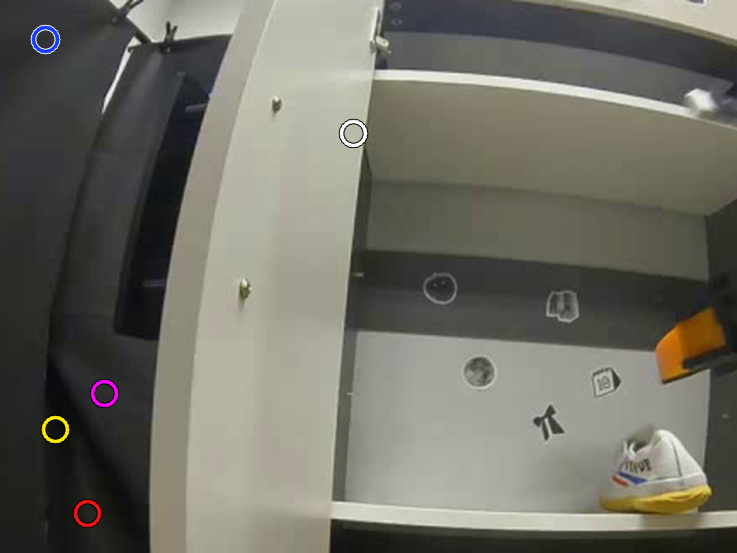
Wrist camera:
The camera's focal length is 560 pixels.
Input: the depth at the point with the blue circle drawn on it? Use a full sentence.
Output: From the lens, the point with the blue circle drawn on it is about 80.7 cm away.
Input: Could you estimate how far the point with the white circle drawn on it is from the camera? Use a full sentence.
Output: Along the camera's viewing axis, the point with the white circle drawn on it is 43.9 cm out.
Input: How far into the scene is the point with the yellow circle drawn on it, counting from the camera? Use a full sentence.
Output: The point with the yellow circle drawn on it lies at roughly 81.6 cm from the camera.
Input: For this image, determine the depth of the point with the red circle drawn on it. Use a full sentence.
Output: The scene depth at the point with the red circle drawn on it is 79.7 cm.
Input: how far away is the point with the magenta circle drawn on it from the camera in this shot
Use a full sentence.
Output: The point with the magenta circle drawn on it appears at a camera distance of 84.2 cm.
